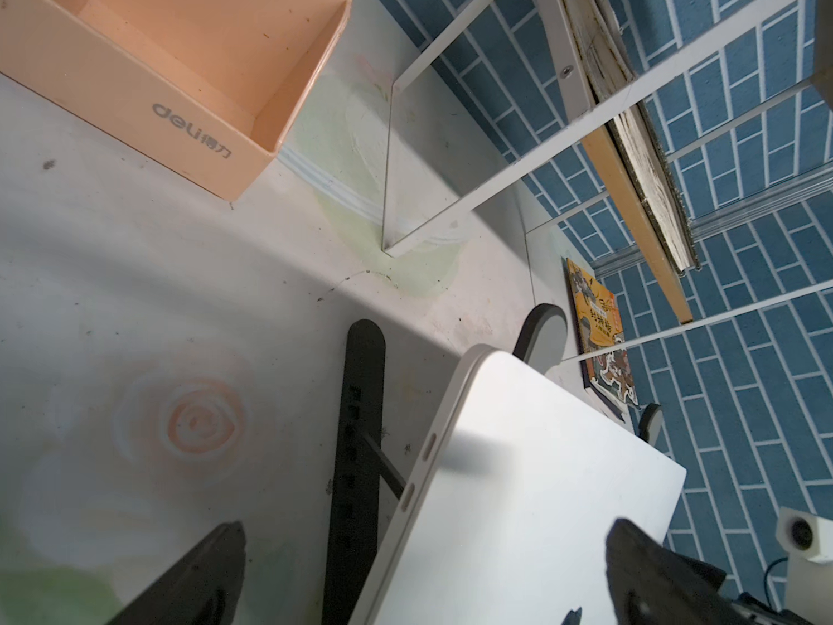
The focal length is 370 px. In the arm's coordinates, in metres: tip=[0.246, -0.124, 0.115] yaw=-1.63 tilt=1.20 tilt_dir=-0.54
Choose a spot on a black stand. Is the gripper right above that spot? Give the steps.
Black stand: pixel (358, 420)
Going straight down, the gripper lands at: (230, 522)
Error right in the picture ~ 0.057 m
Error up in the picture ~ 0.047 m
Picture right, in the arm's axes = (cos(yaw), sin(yaw)) = (cos(-1.63), sin(-1.63)) = (-0.059, -0.998)
Picture up, in the arm's axes = (-sin(yaw), cos(yaw)) = (0.998, -0.059)
Move = error right * picture right + error up * picture up = 0.057 * (-0.059, -0.998) + 0.047 * (0.998, -0.059) = (0.044, -0.060) m
Goal = tip + move = (0.246, -0.124) + (0.044, -0.060) = (0.290, -0.184) m
Length of the move = sqrt(0.044**2 + (-0.060)**2) = 0.074 m
Lined up (within 0.02 m)? 0.074 >= 0.02, so no
